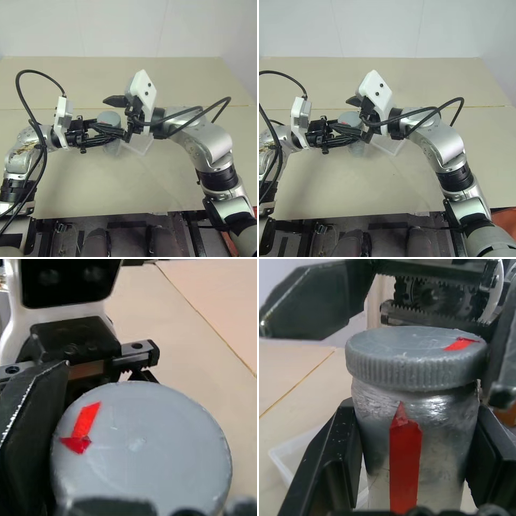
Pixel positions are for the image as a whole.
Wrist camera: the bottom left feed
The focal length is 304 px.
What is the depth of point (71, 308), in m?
0.143
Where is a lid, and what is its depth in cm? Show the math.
Pixel: (140, 455)
Edges: (54, 434), (230, 467)
Apparent size = sqrt((230 - 54)**2 + (467 - 434)**2) = 179 px
Physical size ~ 4.9 cm
Depth = focal length * physical size / apparent size = 304 * 4.9 / 179 = 8.3 cm
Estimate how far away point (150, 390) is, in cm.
9.6
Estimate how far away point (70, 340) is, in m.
0.136
